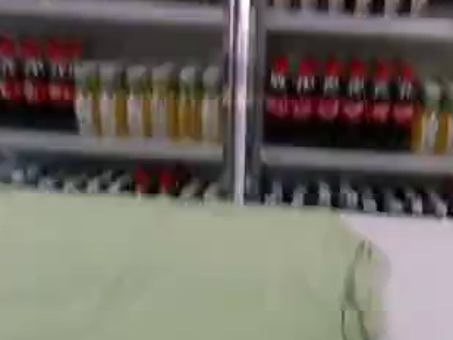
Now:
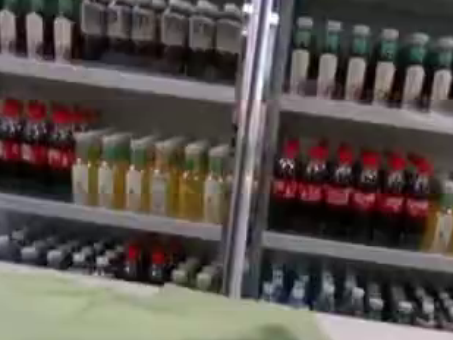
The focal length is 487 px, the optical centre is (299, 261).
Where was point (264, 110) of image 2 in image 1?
[252, 29]
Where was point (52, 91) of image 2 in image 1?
[37, 24]
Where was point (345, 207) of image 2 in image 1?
[335, 118]
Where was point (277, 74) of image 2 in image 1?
out of view
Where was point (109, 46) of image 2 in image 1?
out of view
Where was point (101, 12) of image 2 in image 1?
out of view
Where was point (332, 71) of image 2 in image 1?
out of view
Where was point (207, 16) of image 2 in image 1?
out of view
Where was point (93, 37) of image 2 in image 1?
out of view
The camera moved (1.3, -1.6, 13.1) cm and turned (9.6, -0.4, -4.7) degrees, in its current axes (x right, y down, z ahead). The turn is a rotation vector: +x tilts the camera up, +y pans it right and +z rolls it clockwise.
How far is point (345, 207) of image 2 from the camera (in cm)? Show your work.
Same point in image 1: (335, 118)
Lens distortion: small
Corrected for the turn = (335, 118) rotated by (-9.6, 0.4, 4.7) degrees = (345, 207)
Parallax in x = 345 − 345 = 0 px, too small to triangulate
Estimated depth ≈ 130.8 cm
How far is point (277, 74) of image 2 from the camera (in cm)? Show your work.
Same point in image 1: out of view, so can't triangulate
Estimated depth ≈ 119.1 cm
